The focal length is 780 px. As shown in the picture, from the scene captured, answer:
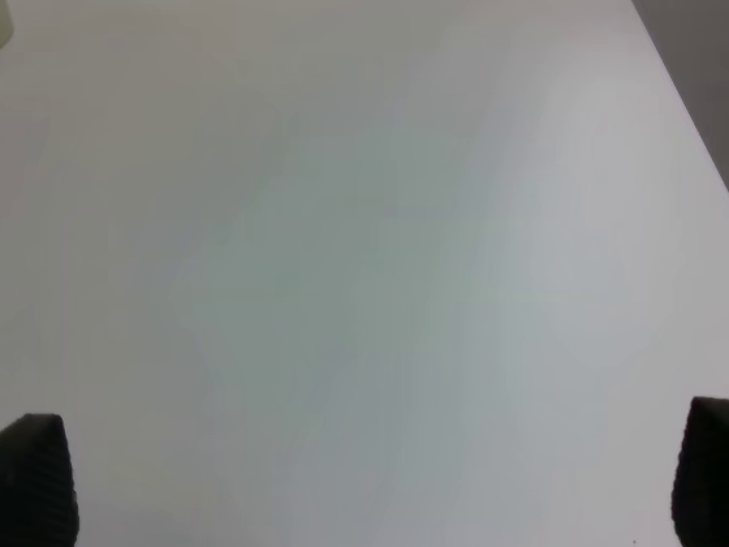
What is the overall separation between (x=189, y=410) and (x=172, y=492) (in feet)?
0.13

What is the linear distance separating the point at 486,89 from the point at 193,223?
215mm

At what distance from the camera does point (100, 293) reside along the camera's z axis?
1.326 ft

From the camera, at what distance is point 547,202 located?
45.6cm

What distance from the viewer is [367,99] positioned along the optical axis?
0.51m

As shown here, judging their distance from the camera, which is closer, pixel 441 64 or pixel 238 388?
pixel 238 388

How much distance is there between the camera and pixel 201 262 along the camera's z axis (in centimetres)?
41.9

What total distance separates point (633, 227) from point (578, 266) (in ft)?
0.15

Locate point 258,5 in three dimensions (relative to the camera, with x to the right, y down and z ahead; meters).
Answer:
(-0.077, -0.194, 0.574)

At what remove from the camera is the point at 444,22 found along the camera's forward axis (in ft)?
1.86

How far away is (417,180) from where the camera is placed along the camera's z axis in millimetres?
464

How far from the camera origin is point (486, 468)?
350 mm

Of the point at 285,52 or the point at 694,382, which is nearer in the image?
the point at 694,382

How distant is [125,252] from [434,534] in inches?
8.64

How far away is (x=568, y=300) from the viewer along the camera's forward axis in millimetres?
411

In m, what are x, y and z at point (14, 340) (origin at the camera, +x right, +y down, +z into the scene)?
(-0.171, 0.033, 0.384)

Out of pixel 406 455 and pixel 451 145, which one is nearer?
pixel 406 455

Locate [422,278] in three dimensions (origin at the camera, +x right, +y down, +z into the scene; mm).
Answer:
(31, 2, 417)

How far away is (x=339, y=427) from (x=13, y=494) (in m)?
0.27

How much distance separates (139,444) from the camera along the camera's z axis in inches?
13.81

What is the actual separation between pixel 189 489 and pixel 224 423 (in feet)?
0.11
